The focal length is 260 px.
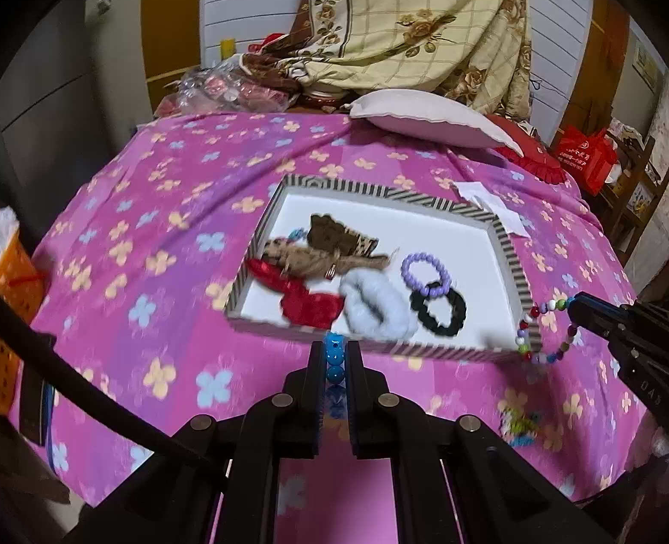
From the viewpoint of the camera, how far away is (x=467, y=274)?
0.315 meters

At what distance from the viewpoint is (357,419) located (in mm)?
71

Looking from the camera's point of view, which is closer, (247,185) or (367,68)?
(247,185)

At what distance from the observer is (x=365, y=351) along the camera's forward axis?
0.788 feet

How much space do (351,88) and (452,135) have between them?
1.334ft

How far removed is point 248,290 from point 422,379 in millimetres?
200

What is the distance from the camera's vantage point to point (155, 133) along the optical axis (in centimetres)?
50.1

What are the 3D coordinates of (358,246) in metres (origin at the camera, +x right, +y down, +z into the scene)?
(0.028, -0.031, 0.314)

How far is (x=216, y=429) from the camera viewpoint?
0.063 metres

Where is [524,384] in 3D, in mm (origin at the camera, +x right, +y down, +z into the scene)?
(219, 127, 224)

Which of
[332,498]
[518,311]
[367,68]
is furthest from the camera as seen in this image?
[367,68]

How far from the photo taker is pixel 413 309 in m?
0.271

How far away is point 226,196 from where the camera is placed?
0.361 meters

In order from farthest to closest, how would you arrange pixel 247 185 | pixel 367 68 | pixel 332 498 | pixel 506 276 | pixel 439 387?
1. pixel 367 68
2. pixel 247 185
3. pixel 506 276
4. pixel 439 387
5. pixel 332 498

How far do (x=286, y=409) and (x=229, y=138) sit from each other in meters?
0.612

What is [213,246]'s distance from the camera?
31.3cm

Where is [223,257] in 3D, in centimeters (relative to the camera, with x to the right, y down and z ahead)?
(-13.7, -1.9, 30.3)

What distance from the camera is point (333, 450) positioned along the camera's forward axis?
18.5 cm

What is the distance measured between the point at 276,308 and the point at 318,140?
374 mm

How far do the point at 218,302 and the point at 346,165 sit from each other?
328mm

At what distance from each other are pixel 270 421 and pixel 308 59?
3.265 ft

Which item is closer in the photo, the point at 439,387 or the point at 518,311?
the point at 439,387

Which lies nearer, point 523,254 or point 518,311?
point 518,311
